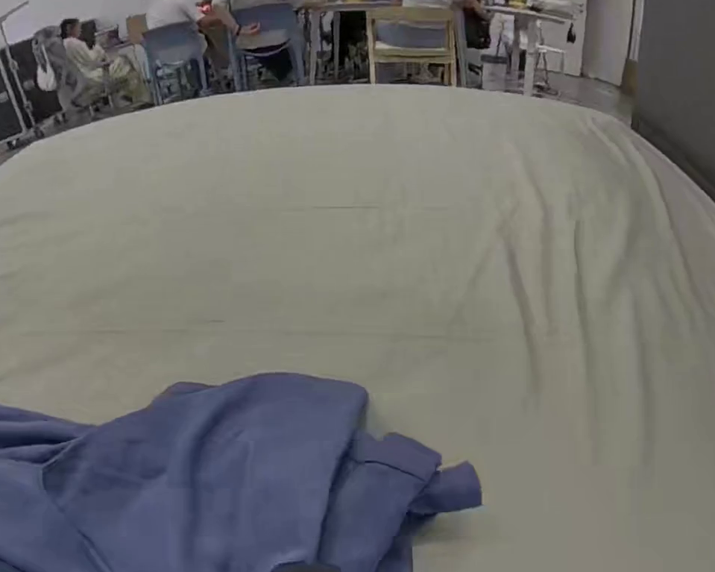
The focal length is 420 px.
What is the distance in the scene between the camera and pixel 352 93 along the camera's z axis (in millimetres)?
1071

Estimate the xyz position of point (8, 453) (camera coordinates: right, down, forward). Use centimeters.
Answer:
(-27.0, 11.4, 23.4)

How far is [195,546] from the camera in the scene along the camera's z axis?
0.187 metres

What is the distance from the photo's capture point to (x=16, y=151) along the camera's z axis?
13.391ft

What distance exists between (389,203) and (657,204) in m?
0.437

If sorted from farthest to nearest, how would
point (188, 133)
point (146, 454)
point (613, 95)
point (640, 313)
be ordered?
1. point (613, 95)
2. point (188, 133)
3. point (640, 313)
4. point (146, 454)

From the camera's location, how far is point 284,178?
2.014 ft

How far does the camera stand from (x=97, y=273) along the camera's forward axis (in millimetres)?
453

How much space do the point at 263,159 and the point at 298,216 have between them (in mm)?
233

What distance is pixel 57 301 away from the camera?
416mm

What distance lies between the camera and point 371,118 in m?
0.856

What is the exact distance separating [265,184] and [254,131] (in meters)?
0.293

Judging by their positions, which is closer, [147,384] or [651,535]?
[651,535]

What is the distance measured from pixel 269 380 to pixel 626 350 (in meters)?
0.309

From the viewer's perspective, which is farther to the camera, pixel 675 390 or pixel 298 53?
pixel 298 53

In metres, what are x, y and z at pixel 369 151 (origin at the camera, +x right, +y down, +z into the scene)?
(0.023, -0.225, 0.693)

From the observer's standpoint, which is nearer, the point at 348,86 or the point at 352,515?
the point at 352,515

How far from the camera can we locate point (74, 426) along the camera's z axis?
0.267 m

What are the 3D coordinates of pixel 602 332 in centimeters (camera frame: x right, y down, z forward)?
(22.5, 3.1, 35.2)

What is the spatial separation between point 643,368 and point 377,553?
0.943 ft

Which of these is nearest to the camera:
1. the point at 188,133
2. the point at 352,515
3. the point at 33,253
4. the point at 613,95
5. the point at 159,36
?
the point at 352,515

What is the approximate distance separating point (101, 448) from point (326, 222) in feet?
1.145

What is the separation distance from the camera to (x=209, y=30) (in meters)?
2.975
